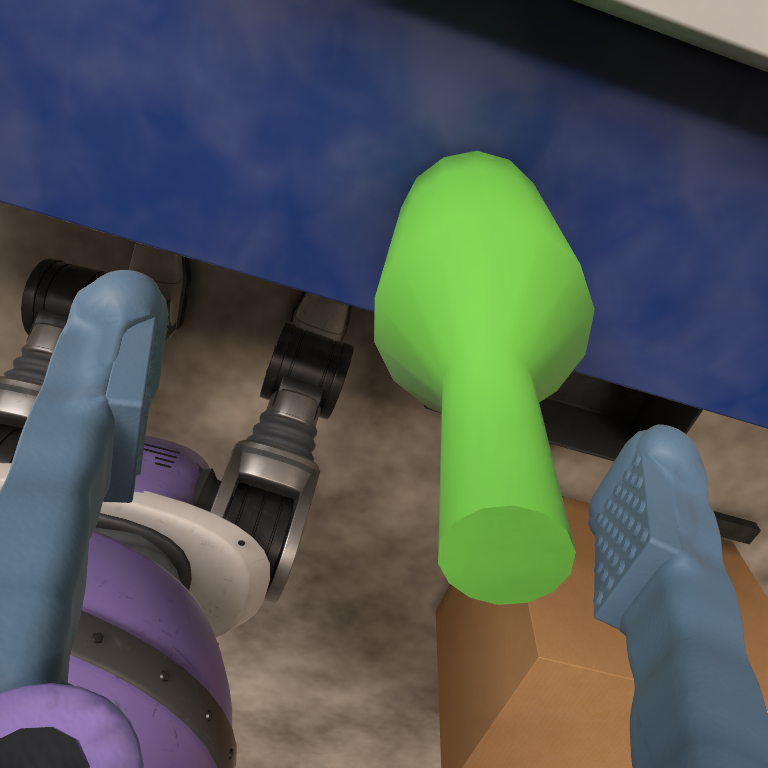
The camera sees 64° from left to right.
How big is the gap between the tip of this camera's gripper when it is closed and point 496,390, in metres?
0.023

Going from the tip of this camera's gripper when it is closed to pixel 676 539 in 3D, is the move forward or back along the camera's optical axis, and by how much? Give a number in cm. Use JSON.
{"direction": "back", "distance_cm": 3.1}

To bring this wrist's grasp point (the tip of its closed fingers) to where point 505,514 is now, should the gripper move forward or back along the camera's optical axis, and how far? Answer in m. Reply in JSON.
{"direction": "back", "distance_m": 0.033}

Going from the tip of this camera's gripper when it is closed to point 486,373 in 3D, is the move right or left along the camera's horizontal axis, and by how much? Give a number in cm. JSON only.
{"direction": "right", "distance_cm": 2.1}

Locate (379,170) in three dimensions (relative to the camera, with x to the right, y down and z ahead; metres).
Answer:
(-0.002, -0.101, 0.288)

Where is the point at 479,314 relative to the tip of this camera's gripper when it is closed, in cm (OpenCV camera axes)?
(2.2, -2.3, 2.4)

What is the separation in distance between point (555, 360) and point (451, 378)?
36 millimetres

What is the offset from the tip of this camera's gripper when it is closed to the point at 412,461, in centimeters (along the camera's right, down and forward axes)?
(6.5, 18.1, 131.5)

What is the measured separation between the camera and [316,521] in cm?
156.1

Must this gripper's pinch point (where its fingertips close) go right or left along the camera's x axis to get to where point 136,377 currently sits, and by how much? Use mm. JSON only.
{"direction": "left", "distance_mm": 43}

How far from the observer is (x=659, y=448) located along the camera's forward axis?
0.125 m

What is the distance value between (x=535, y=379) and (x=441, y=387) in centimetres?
2.4

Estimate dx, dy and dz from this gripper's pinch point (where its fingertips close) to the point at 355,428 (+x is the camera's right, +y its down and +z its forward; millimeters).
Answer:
(-69, 99, 1274)

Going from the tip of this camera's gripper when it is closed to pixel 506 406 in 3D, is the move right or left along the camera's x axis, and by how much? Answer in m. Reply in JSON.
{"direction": "right", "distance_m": 0.023}

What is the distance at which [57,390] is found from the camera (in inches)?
3.65

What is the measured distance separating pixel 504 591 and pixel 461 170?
0.184 metres

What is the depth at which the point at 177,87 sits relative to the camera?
0.898 feet

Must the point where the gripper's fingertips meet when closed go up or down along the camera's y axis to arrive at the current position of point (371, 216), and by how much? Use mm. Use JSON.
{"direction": "up", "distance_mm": 87}

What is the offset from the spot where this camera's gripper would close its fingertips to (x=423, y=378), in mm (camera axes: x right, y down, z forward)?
(8, -6, 35)

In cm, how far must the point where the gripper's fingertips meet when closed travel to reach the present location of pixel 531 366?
4.2
